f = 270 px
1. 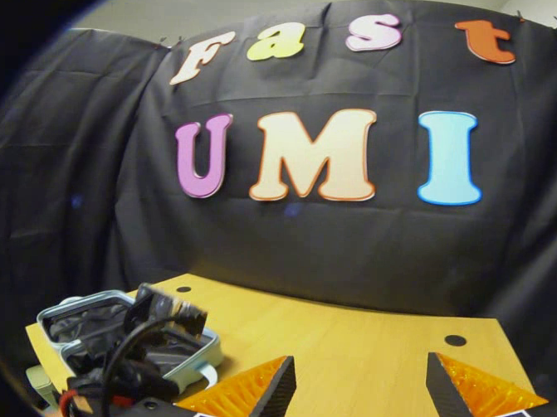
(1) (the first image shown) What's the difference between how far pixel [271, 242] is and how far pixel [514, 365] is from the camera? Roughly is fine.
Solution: approx. 56cm
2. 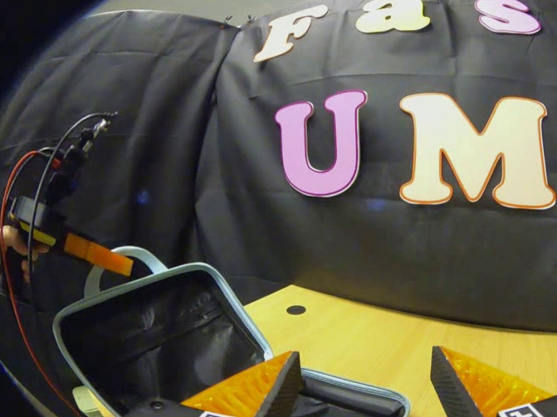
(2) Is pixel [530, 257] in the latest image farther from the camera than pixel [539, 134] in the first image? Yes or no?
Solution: no
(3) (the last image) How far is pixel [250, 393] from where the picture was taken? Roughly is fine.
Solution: approx. 9cm
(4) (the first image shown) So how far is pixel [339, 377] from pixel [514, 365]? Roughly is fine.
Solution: approx. 41cm
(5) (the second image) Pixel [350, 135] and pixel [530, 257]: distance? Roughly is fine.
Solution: approx. 59cm
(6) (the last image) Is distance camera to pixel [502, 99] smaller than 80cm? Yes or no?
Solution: yes
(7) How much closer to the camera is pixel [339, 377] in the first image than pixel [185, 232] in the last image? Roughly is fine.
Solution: 56cm
